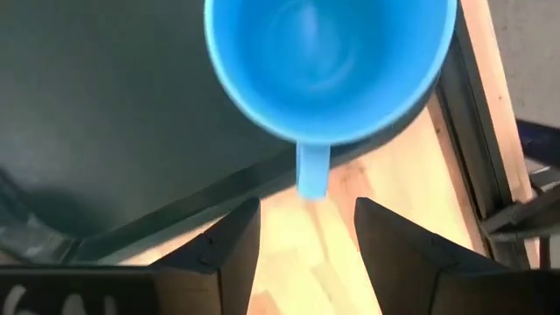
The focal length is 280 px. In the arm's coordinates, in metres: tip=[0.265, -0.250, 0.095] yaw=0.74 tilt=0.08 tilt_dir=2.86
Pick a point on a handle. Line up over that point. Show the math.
Handle: at (311, 153)
Where the gripper would land: (302, 146)
Gap right in the picture ≈ 0.001 m
Gap up in the picture ≈ 0.019 m, after correcting for the viewing angle (in raw pixels, the point is below the landing spot)
Picture right, in the arm's axes = (cos(yaw), sin(yaw)) = (cos(0.74), sin(0.74)) = (0.738, 0.674)
Picture up, in the arm's axes = (-sin(yaw), cos(yaw)) = (-0.674, 0.738)
Move = gap right × picture right + gap up × picture up = 0.001 × (0.738, 0.674) + 0.019 × (-0.674, 0.738) = (-0.012, 0.015) m
Target = tip + move = (0.265, -0.250) + (-0.012, 0.015) = (0.253, -0.235) m
Distance to move = √((-0.012)² + 0.015²) = 0.019 m
Lined up before the move (within 0.02 m)? 0.019 < 0.02, so yes
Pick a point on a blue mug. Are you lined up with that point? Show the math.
Blue mug: at (327, 64)
Where the gripper would land: (302, 146)
Gap right in the picture ≈ 0.015 m
Gap up in the picture ≈ 0.055 m
Picture right, in the arm's axes = (cos(yaw), sin(yaw)) = (cos(0.74), sin(0.74)) = (0.738, 0.674)
Picture up, in the arm's axes = (-sin(yaw), cos(yaw)) = (-0.674, 0.738)
Move = gap right × picture right + gap up × picture up = 0.015 × (0.738, 0.674) + 0.055 × (-0.674, 0.738) = (-0.026, 0.051) m
Target = tip + move = (0.265, -0.250) + (-0.026, 0.051) = (0.239, -0.199) m
Distance to move = √((-0.026)² + 0.051²) = 0.057 m
Lined up (within 0.02 m)? 0.057 ≥ 0.02, so no
